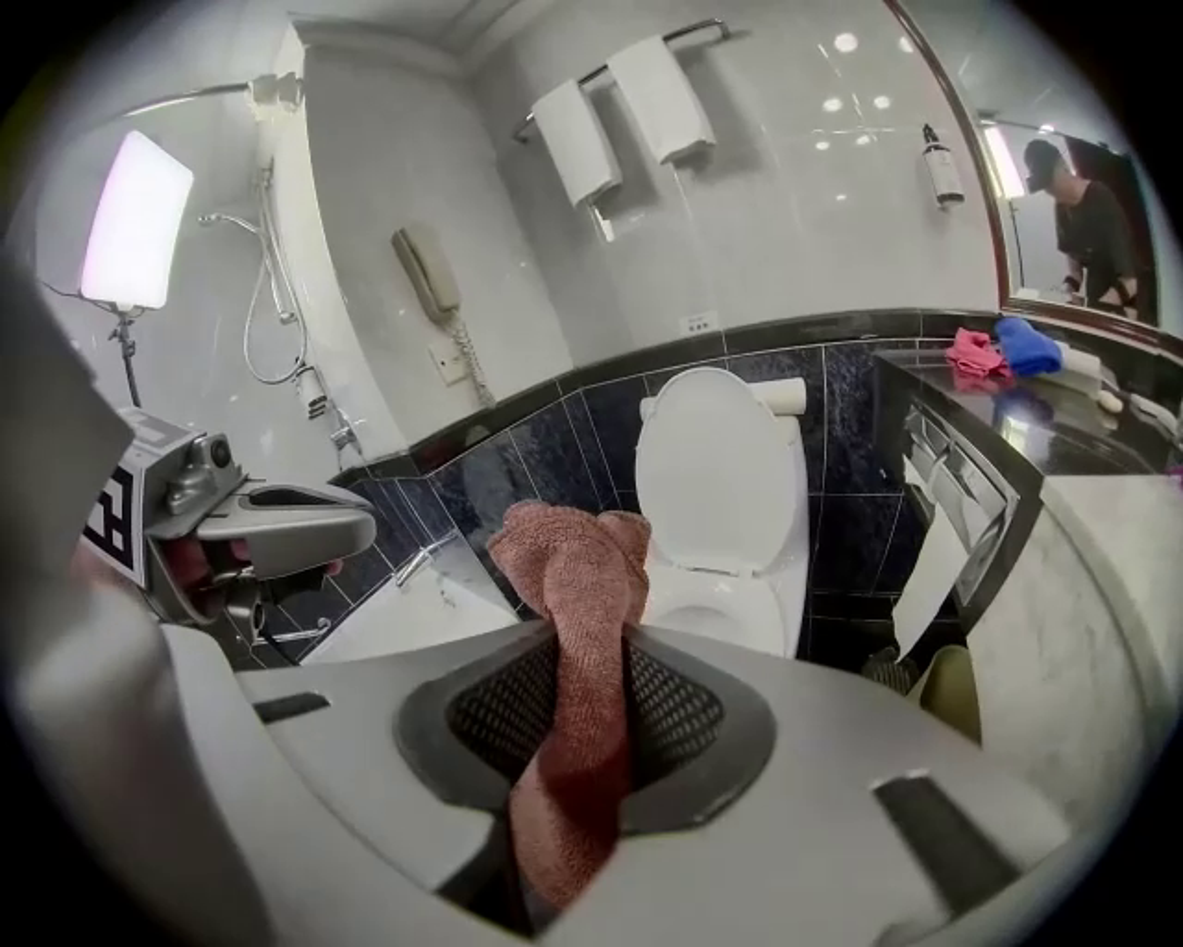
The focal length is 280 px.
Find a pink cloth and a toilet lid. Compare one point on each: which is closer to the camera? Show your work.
Pink cloth: at (573, 563), depth ≈ 10.4 cm
Toilet lid: at (716, 494), depth ≈ 57.4 cm
Depths: 10.4 < 57.4
Closer: pink cloth
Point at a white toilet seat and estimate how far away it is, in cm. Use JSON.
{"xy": [732, 609], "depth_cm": 52.9}
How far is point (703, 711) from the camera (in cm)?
5.6
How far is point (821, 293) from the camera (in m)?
0.43
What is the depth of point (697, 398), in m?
0.54
